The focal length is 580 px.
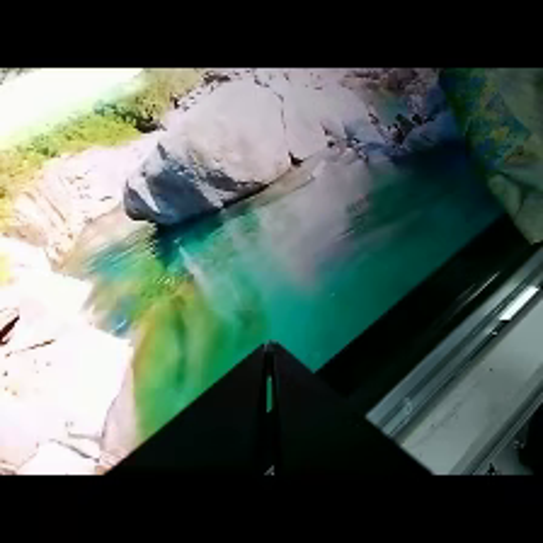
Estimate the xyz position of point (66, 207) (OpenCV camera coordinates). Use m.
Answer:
(-0.146, -0.058, 0.458)

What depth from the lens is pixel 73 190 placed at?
18.20 inches

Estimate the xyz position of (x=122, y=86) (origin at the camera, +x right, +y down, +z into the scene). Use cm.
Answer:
(-11.0, -16.5, 49.2)

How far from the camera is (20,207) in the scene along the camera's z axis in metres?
0.44

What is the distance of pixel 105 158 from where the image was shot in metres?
0.48

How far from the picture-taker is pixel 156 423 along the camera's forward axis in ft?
1.45

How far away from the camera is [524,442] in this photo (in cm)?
64.4

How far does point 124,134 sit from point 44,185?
80 millimetres

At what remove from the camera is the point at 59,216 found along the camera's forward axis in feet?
1.49

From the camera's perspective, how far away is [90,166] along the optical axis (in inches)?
18.55

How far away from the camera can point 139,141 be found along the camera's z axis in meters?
0.49

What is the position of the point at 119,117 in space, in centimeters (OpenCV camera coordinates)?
(-11.1, -13.7, 48.7)

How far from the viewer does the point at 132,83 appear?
49.6cm
